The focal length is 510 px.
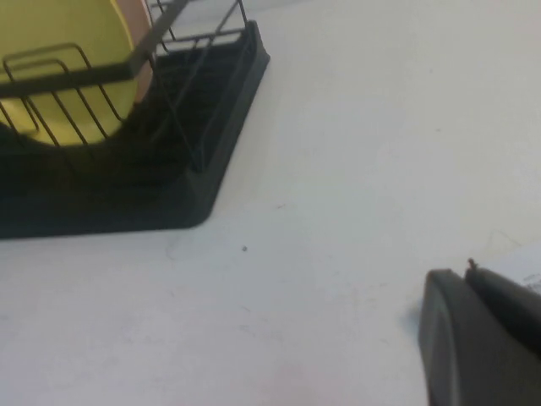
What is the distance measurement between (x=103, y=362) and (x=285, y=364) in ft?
0.368

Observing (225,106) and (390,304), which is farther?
(225,106)

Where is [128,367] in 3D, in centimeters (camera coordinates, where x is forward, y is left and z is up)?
(29.9, 7.8, -9.3)

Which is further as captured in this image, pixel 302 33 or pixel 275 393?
pixel 302 33

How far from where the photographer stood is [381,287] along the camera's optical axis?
29.8 centimetres

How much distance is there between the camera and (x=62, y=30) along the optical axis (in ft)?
1.552

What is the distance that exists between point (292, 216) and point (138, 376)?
148mm

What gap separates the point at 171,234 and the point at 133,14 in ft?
0.682

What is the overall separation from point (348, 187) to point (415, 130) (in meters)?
0.083

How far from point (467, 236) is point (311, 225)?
3.92 inches

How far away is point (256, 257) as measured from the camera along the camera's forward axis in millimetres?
343

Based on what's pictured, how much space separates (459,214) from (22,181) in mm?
344

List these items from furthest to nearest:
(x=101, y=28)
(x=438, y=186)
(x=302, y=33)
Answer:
(x=302, y=33), (x=101, y=28), (x=438, y=186)

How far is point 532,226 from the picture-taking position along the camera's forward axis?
30.5 centimetres

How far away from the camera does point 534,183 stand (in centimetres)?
33.2

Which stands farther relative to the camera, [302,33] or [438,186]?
[302,33]

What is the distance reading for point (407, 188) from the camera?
359mm

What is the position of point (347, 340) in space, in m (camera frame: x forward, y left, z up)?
(0.276, -0.045, -0.071)

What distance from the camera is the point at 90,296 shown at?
1.166ft

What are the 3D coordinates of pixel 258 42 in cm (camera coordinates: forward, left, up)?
(54.6, 0.6, 17.7)

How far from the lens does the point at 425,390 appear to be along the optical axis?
0.800 ft

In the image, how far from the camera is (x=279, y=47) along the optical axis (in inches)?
24.08

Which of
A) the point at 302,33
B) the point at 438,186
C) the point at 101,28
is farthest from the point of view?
the point at 302,33
